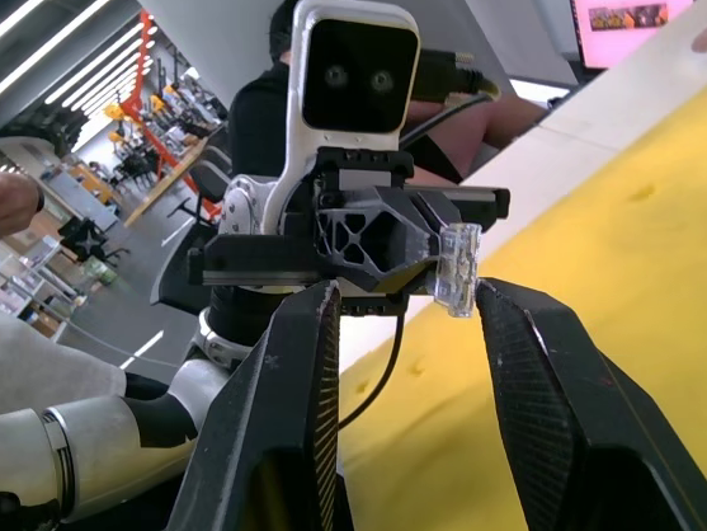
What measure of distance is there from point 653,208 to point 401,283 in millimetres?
390

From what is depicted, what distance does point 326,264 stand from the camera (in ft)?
0.560

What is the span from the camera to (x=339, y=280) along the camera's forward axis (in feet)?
0.572

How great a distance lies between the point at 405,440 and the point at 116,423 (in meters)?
0.209

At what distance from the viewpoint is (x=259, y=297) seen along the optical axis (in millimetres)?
318

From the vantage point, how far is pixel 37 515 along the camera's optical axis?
0.871 feet

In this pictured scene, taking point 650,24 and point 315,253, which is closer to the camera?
point 315,253

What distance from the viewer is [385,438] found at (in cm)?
40.9

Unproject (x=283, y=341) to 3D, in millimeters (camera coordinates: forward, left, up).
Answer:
(72, 10, -11)

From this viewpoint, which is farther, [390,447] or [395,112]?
[390,447]

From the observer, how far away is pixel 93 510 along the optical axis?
0.295 metres

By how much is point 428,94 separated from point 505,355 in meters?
0.150

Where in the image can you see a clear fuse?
(460, 268)

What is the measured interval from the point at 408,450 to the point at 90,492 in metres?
0.216

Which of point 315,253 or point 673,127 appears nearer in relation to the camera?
point 315,253

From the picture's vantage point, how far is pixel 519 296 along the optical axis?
83 millimetres

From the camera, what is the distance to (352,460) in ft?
1.368

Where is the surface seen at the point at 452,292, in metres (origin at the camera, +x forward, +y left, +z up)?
(0.099, -0.020, -0.005)
